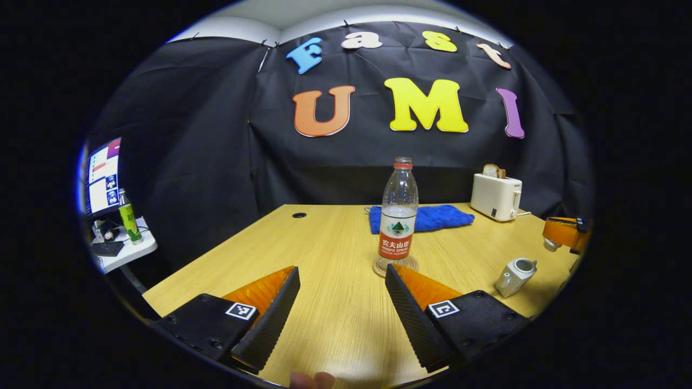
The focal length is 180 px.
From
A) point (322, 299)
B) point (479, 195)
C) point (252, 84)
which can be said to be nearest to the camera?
point (322, 299)

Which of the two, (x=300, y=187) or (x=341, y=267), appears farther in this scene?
(x=300, y=187)

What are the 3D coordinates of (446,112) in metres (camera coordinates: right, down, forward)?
(0.395, -0.382, 0.512)

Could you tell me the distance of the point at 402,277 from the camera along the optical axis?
117mm

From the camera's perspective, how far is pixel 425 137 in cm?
55.3

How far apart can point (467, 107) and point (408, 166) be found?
0.614 metres

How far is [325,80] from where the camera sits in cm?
57.2

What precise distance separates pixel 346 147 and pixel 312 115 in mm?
216

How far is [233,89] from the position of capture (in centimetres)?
54.5

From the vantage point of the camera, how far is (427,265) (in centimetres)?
25.3

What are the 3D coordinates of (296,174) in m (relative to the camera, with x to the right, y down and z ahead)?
(-0.203, -0.113, 0.694)

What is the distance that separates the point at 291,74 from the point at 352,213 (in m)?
0.793

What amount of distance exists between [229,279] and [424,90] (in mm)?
864

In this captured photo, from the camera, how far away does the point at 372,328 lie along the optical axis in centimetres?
14.4

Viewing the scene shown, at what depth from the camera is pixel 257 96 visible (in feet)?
2.088

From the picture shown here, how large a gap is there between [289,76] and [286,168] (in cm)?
52.6

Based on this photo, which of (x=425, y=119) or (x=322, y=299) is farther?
(x=425, y=119)

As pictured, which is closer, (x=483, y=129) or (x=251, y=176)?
(x=483, y=129)

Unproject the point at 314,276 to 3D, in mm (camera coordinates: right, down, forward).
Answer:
(-49, 143, 251)

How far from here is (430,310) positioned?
0.064m

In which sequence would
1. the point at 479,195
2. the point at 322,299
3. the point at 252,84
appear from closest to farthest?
the point at 322,299
the point at 479,195
the point at 252,84

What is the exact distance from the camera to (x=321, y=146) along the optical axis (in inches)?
25.14

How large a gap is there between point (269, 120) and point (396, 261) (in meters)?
0.782
